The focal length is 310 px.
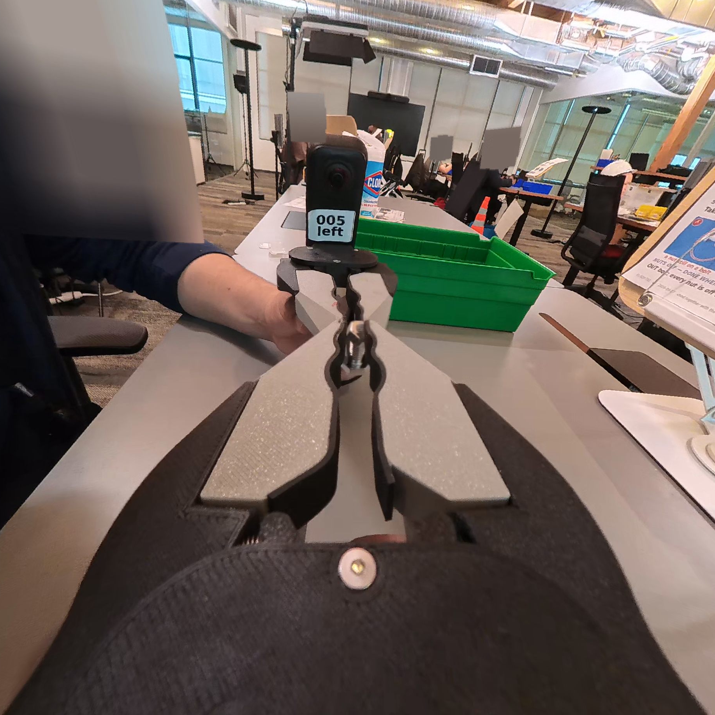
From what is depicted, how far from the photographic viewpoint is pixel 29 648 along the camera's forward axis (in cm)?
14.8

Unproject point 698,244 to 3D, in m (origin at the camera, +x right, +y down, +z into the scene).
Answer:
(0.317, -0.106, 0.291)

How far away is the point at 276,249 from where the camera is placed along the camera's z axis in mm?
692

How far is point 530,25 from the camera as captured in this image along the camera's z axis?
457.9 centimetres

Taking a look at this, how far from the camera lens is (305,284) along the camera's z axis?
8.20 inches

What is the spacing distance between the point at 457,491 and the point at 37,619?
226 mm

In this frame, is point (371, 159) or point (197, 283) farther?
point (371, 159)

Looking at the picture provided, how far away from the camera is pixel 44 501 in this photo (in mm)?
202

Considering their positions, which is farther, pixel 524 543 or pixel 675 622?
pixel 675 622

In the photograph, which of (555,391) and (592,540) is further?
(555,391)

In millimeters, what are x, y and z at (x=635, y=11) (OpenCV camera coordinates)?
(3114, -3892, 3465)

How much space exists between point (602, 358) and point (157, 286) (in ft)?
2.039

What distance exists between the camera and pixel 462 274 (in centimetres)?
42.6

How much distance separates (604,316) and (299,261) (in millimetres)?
646

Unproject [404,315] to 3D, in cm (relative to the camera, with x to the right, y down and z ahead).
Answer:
(7.0, -6.6, 47.2)

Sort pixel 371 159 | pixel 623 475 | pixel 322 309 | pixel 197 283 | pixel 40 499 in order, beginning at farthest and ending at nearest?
pixel 371 159, pixel 197 283, pixel 623 475, pixel 40 499, pixel 322 309

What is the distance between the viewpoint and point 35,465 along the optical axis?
0.883ft

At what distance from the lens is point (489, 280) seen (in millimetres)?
434

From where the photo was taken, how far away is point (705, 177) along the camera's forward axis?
306 mm

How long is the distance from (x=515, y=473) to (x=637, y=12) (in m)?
6.057

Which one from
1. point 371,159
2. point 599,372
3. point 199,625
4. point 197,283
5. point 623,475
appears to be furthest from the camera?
point 371,159

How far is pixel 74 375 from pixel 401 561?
65.3 centimetres

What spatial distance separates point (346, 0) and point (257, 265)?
609.7 cm
